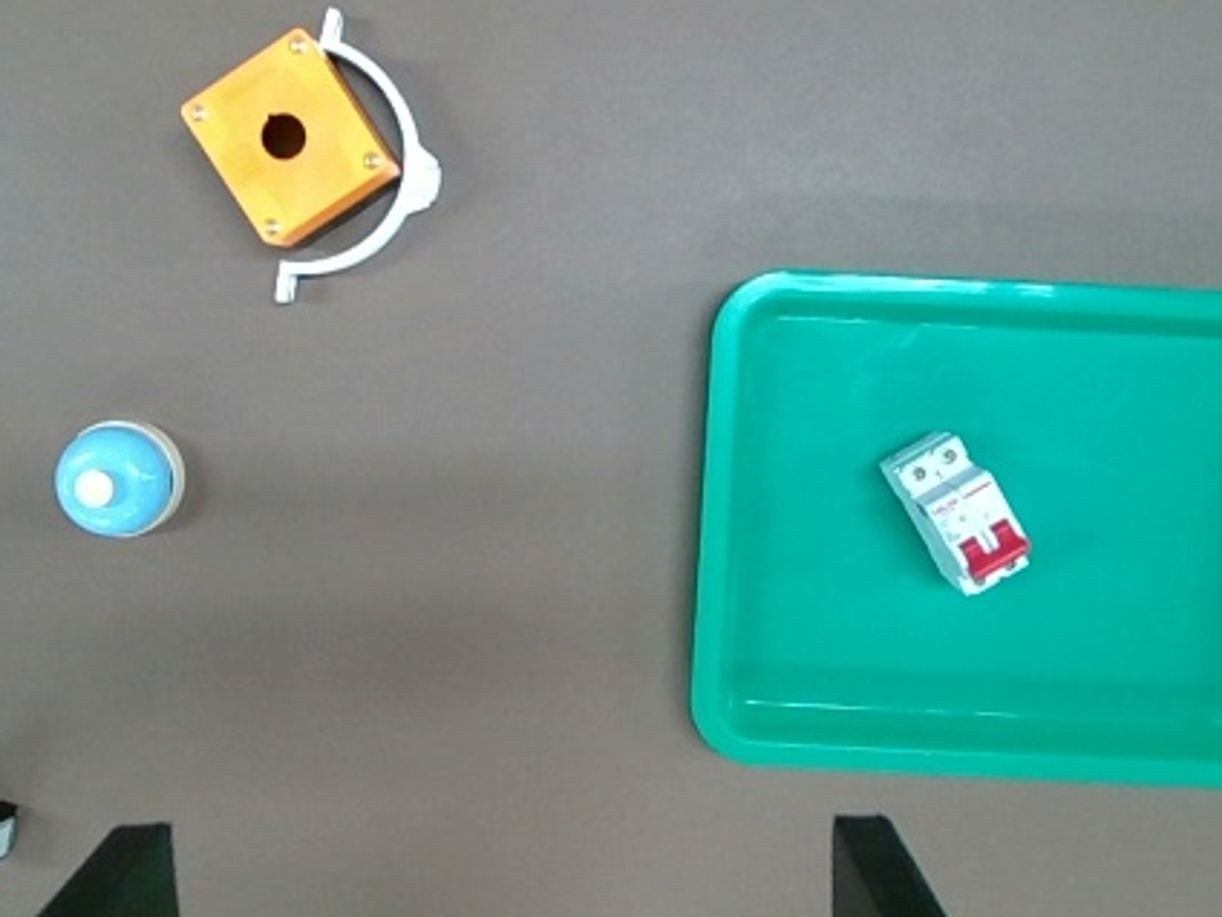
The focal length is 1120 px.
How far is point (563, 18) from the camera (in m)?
0.578
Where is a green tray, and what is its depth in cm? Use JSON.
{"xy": [1162, 431], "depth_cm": 59.2}
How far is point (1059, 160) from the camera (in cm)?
57.9
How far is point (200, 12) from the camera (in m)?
0.584
